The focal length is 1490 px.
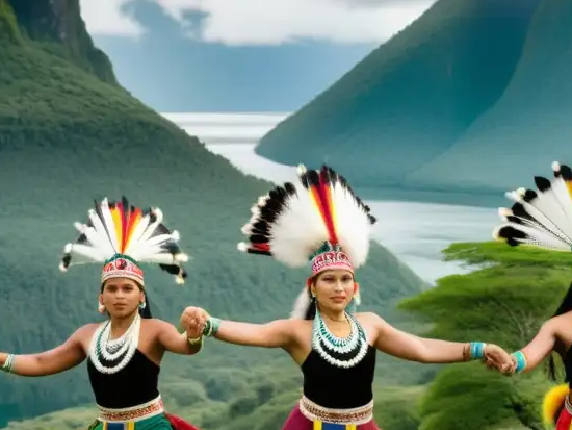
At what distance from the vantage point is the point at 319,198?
5.92m

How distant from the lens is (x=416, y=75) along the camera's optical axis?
166 feet

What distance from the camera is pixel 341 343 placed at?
5.78m

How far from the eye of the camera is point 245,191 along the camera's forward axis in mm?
51494

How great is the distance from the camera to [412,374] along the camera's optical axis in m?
35.8

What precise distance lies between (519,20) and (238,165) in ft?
36.3

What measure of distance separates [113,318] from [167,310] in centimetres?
4083

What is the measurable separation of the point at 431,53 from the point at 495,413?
31.8 metres

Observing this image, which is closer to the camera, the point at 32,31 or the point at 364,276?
the point at 364,276

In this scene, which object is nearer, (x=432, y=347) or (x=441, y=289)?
(x=432, y=347)

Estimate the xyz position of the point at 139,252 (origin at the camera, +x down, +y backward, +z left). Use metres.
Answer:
(0.15, -6.13, 0.60)

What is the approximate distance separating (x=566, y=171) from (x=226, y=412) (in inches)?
1068

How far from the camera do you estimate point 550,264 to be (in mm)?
21945

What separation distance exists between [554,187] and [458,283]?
1517cm

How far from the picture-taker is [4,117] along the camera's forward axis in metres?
55.9

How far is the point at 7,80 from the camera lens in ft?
196

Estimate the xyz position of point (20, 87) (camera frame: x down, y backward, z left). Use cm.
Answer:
(-504, -5906, 1054)

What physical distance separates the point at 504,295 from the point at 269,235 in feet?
50.1

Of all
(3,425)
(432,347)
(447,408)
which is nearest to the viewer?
(432,347)

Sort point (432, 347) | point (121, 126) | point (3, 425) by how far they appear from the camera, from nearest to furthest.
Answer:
point (432, 347) → point (3, 425) → point (121, 126)

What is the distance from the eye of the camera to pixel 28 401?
43.7 meters

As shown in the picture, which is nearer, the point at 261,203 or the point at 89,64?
the point at 261,203

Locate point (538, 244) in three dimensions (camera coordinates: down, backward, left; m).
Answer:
(0.12, -6.32, -1.06)
